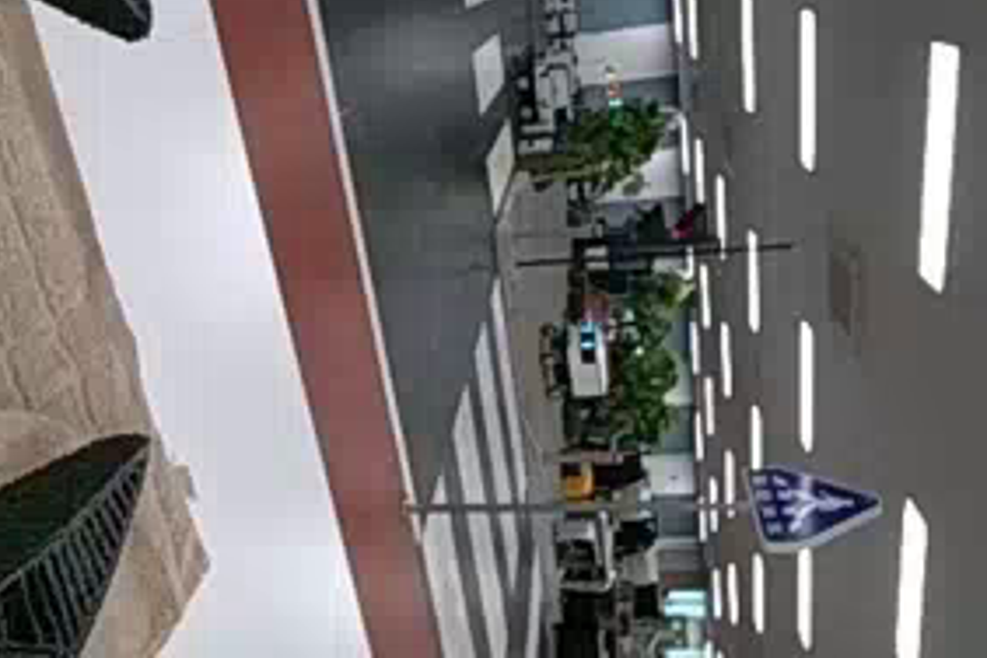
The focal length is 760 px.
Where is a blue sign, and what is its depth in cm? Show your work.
Pixel: (813, 509)
Edges: (754, 509), (880, 509)
Apparent span = 880 - 754 = 126 px
Physical span ≈ 48.3 cm
Distance = focal length · physical span / apparent span = 760 · 48.3 / 126 = 291.3 cm
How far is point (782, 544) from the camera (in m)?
2.932
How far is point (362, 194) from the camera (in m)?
3.513
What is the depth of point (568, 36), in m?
14.417
